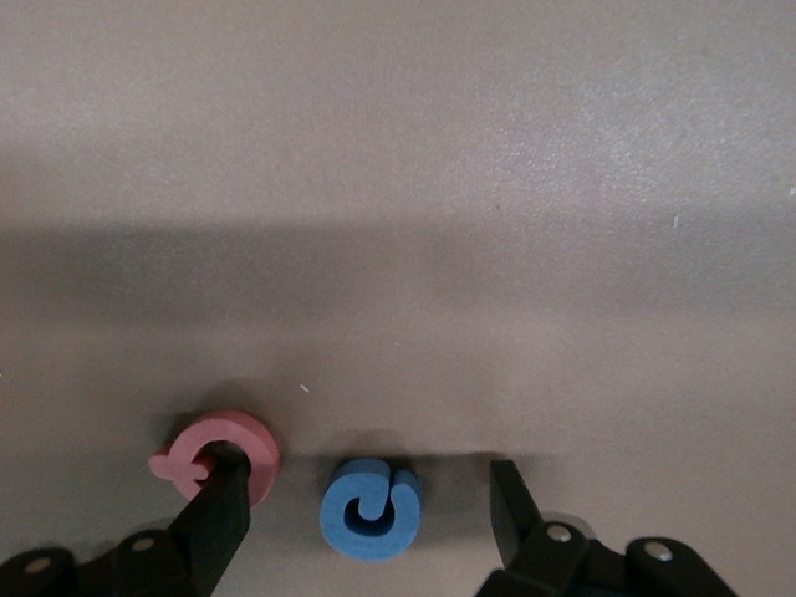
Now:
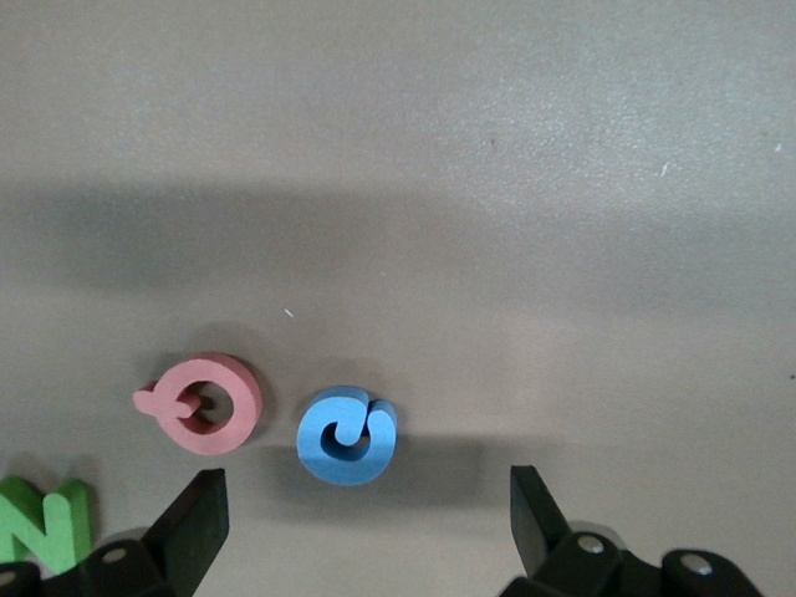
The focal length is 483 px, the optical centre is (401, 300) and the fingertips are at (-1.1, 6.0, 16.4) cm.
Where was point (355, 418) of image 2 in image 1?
[378, 493]
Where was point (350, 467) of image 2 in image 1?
[375, 542]
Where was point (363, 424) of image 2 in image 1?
[386, 499]
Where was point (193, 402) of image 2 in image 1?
[209, 463]
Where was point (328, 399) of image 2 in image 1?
[350, 475]
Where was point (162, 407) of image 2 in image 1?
[178, 470]
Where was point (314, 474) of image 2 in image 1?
[338, 551]
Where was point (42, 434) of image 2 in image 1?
[59, 505]
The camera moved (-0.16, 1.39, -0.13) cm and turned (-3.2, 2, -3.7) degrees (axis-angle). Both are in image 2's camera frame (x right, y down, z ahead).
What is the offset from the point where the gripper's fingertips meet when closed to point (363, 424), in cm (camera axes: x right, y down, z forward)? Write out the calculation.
In image 1: (386, 499)
Lens distortion: small
With the camera's turn undone = (386, 499) rotated by (3.2, -2, 3.7) degrees = (358, 467)
Parallax in y = 467 - 424 = 43 px
Pixels from centre = 467 - 300 = 167 px
Depth = (focal length × move down - pixels from centre × move ahead) / parallax = (483 × 1.39 - 167 × (-0.13)) / 43 = (671.37 - (-21.71)) / 43 = 693.08 / 43 = 16.1 cm
Right of the camera = (x - centre x) × depth / focal length = (363 - 401) × 16.1 / 483 = -1.3 cm
Down from the camera = (y - centre y) × depth / focal length = (424 - 300) × 16.1 / 483 = 4.1 cm
From the fingertips = (right, down, depth) - fingertips = (-1.3, 4.1, 16.1) - (-1.1, 6.0, 16.4) = (-0.2, -1.9, -0.3) cm
Is that point where the fingertips would close? no
